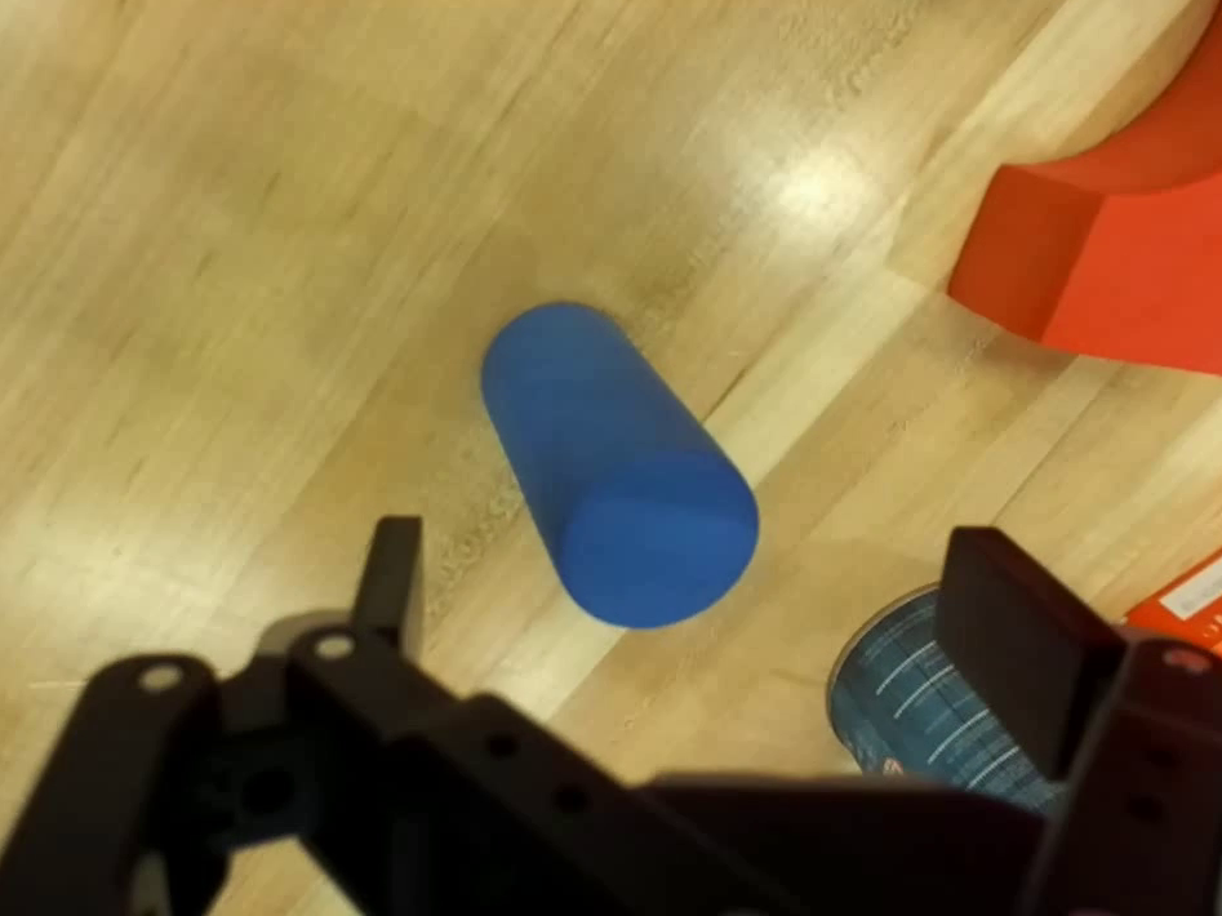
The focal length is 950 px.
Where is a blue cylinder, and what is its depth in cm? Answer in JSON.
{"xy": [614, 439], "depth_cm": 16.7}
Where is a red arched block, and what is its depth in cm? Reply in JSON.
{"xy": [1181, 271], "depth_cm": 20.6}
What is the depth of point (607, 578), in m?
0.169
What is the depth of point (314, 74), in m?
0.193
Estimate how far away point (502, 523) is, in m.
0.252
